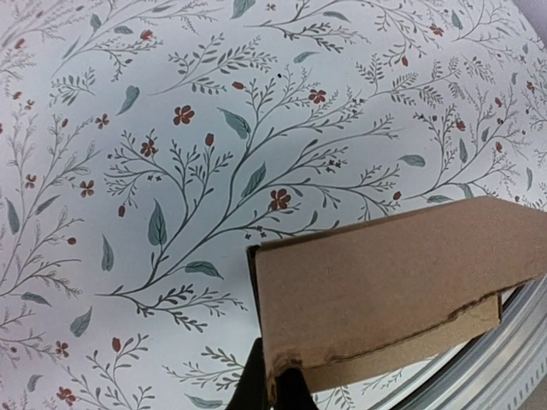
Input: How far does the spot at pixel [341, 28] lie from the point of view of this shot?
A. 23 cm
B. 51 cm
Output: A
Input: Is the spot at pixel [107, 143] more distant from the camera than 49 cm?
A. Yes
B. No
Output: B
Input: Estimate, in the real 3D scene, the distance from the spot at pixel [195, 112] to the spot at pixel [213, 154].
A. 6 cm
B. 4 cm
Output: B
